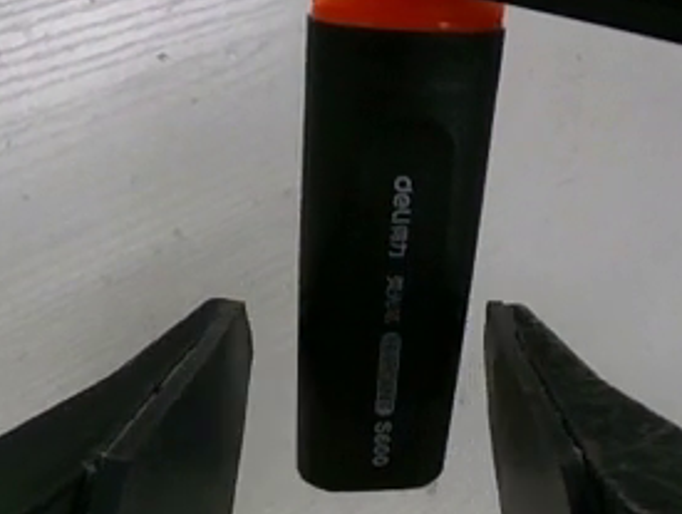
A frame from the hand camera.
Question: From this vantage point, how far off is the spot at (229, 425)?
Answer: Around 0.145 m

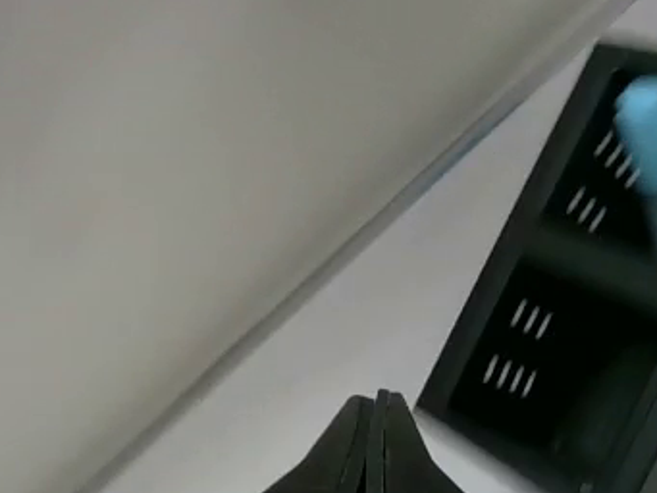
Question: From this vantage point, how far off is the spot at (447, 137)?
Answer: Around 0.543 m

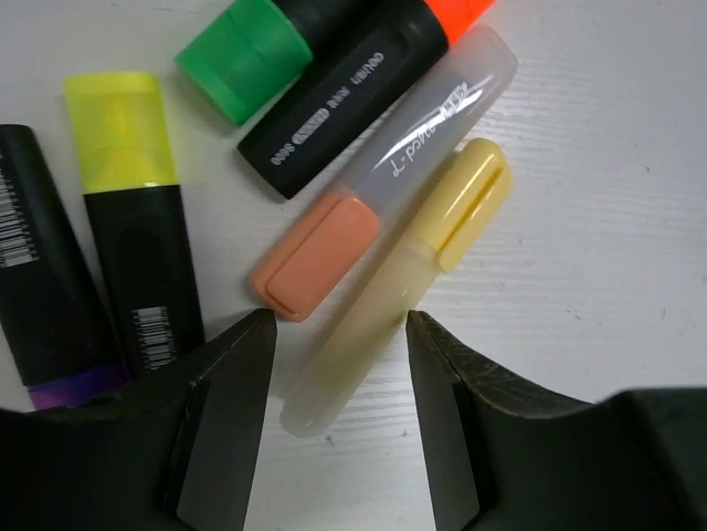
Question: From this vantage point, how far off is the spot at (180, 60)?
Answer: Around 0.122 m

